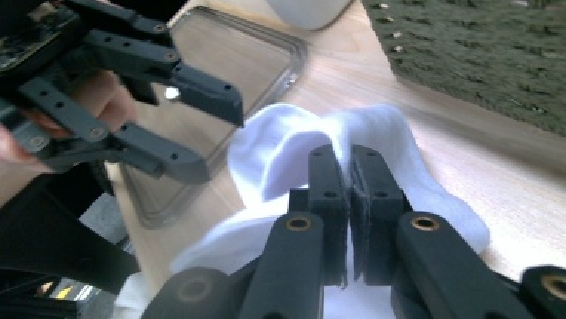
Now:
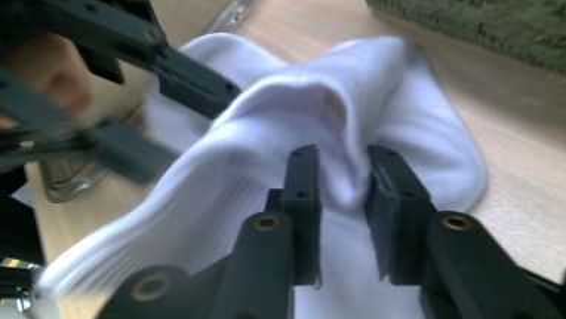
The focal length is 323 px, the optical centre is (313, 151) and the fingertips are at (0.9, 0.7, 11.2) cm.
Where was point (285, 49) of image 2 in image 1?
[328, 108]
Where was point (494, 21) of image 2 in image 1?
[486, 90]
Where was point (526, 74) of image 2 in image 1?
[514, 127]
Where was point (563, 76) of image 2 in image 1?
[539, 128]
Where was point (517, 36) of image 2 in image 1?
[504, 100]
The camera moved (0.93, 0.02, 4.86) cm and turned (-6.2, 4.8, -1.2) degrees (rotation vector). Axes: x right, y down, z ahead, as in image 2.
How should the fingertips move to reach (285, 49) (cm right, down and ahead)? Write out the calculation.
Match in image 1: (328, 108)
Lens distortion: small
Corrected for the turn = (328, 108) rotated by (6.2, -4.8, 1.2) degrees = (302, 72)
Parallax in y = 72 - 49 = 23 px
Pixels from centre = 72 - 151 = -79 px
Depth = (focal length · move down - pixels from centre · move ahead) / parallax = (323 · 0.02 - (-79) · 4.86) / 23 = (6.46 - (-383.94)) / 23 = 390.4 / 23 = 17.0 cm
Right of the camera = (x - centre x) · depth / focal length = (285 - 313) · 17.0 / 323 = -1.5 cm
Down from the camera = (y - centre y) · depth / focal length = (49 - 151) · 17.0 / 323 = -5.4 cm
From the fingertips = (right, down, depth) - fingertips = (-1.5, -5.4, 17.0) - (0.9, 0.7, 11.2) = (-2.4, -6.1, 5.8) cm
If I closed now, would that point be between the fingertips? no
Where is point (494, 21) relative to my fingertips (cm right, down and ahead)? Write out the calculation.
Match in image 1: (486, 90)
Lens distortion: small
Corrected for the turn = (486, 90) rotated by (6.2, -4.8, 1.2) degrees = (458, 60)
Parallax in y = 60 - 21 = 39 px
Pixels from centre = 60 - 151 = -91 px
Depth = (focal length · move down - pixels from centre · move ahead) / parallax = (323 · 0.02 - (-91) · 4.86) / 39 = (6.46 - (-442.26)) / 39 = 448.72 / 39 = 11.5 cm
Right of the camera = (x - centre x) · depth / focal length = (494 - 313) · 11.5 / 323 = 6.4 cm
Down from the camera = (y - centre y) · depth / focal length = (21 - 151) · 11.5 / 323 = -4.6 cm
From the fingertips = (right, down, depth) - fingertips = (6.4, -4.6, 11.5) - (0.9, 0.7, 11.2) = (5.5, -5.3, 0.3) cm
If I closed now, would that point be between the fingertips? no
